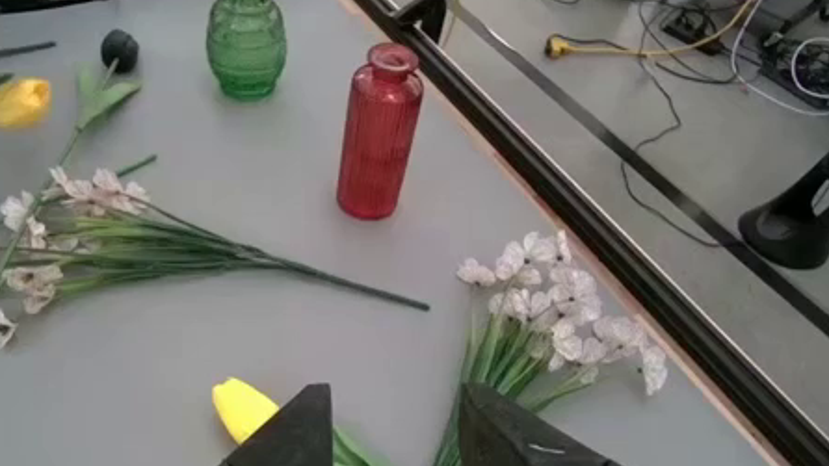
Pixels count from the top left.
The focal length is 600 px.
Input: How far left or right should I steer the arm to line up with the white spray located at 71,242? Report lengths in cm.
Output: Left: 20.5 cm
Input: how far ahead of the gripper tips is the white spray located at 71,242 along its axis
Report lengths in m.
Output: 0.328 m
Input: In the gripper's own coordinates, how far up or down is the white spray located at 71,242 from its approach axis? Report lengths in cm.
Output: Down: 5.3 cm
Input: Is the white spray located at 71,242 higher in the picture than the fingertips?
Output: Yes
